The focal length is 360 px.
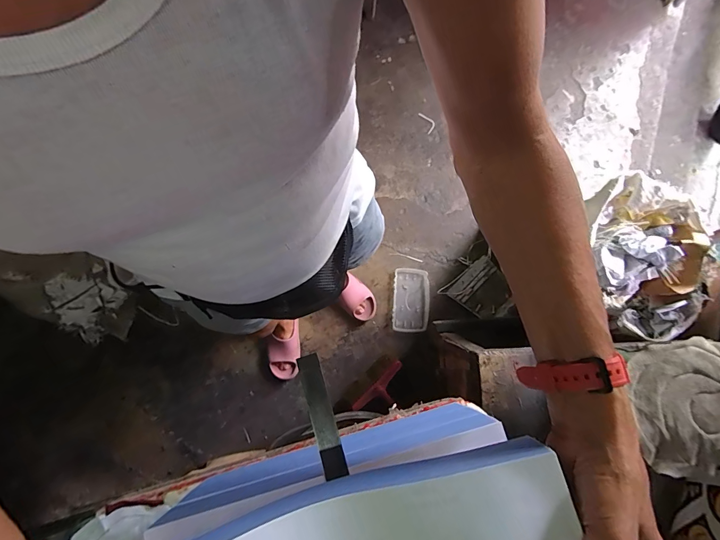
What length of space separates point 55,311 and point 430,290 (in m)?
1.341

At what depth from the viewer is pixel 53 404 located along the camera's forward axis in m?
1.348

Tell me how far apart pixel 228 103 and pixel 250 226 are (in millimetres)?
137

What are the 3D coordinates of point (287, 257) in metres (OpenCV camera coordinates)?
(-0.075, -0.013, 0.374)

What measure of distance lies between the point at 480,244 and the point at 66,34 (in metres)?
1.528

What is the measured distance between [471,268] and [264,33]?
1.422 metres

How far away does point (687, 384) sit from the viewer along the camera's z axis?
511 mm

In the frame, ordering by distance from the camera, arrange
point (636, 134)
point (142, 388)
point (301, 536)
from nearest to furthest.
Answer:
point (301, 536), point (142, 388), point (636, 134)

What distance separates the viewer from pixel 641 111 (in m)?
1.767

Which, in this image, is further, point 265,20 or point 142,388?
point 142,388

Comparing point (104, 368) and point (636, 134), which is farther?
point (636, 134)

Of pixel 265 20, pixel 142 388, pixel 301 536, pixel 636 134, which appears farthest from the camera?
pixel 636 134

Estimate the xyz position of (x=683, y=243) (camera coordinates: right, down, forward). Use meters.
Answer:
(0.772, -0.063, 0.862)

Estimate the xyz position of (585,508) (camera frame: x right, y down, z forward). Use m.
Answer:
(0.150, 0.159, 0.241)

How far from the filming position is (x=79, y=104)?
0.151 metres

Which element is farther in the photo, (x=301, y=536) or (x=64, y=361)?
(x=64, y=361)

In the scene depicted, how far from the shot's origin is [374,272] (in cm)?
147.9

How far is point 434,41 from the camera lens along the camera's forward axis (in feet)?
0.692

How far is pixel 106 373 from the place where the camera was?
141.7 centimetres

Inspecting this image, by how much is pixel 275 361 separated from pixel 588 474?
1209 millimetres

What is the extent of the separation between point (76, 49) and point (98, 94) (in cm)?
1.9

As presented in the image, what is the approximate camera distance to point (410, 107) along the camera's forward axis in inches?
66.20

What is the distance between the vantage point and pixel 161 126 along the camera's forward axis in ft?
0.577
